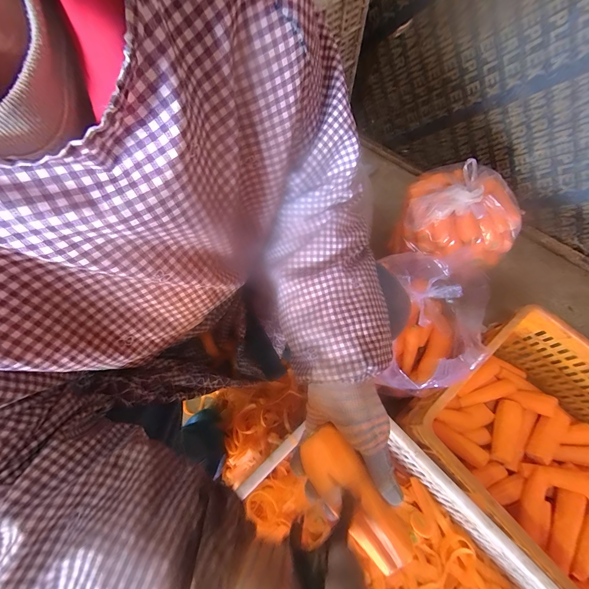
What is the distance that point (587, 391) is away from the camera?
1.732 feet

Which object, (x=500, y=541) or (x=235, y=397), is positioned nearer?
(x=500, y=541)

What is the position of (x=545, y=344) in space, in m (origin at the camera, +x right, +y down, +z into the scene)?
(0.484, 0.097, 0.544)

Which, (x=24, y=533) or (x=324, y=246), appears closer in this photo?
(x=24, y=533)

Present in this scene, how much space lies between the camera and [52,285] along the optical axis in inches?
6.51

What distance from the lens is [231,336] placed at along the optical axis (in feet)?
1.339

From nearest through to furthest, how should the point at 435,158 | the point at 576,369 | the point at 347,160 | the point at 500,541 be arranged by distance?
the point at 347,160 < the point at 500,541 < the point at 576,369 < the point at 435,158

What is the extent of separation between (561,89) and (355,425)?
0.960 meters

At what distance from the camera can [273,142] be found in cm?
19.7

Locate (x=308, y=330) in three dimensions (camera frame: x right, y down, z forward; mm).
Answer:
(13, 33, 259)

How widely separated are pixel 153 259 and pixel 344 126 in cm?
18.4

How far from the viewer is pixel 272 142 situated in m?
0.196

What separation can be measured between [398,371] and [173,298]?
0.334m

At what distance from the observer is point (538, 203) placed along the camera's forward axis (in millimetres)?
817

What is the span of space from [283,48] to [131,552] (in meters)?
0.308

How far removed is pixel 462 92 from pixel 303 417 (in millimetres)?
981

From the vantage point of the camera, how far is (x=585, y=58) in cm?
63.7

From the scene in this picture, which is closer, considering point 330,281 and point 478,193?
point 330,281

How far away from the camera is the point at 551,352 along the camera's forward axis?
0.543 meters

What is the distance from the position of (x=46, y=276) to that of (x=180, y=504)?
0.172 meters

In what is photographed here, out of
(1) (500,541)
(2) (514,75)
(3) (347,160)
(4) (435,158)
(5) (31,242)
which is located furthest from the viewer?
(4) (435,158)

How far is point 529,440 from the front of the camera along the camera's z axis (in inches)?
21.50

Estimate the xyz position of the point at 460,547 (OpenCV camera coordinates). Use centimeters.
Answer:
(25.3, 38.7, 43.1)
